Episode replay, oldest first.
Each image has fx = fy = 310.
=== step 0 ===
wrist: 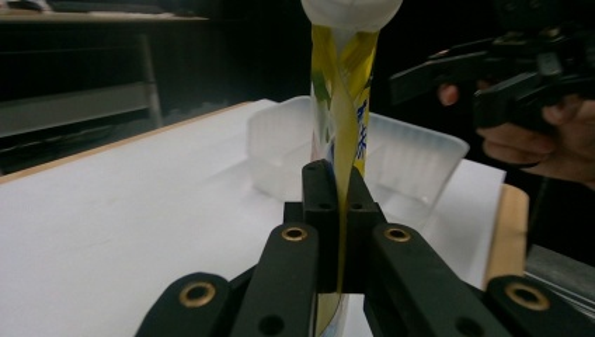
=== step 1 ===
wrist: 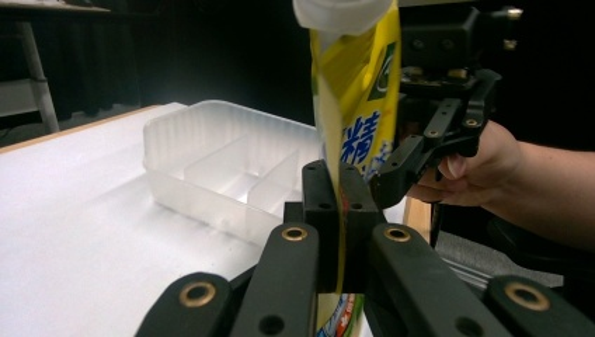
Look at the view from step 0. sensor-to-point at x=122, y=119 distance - 5.5 ft
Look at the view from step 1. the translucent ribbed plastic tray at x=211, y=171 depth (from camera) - 1.2 ft
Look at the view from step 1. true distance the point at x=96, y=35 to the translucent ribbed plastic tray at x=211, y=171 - 5.7 ft
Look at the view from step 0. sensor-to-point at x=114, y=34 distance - 4.7 ft
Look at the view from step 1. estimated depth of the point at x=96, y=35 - 5.3 ft
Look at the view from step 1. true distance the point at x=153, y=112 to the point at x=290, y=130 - 1.1 ft
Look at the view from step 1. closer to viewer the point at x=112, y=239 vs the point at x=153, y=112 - The point at x=112, y=239
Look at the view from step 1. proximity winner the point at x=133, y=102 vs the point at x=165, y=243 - The point at x=165, y=243
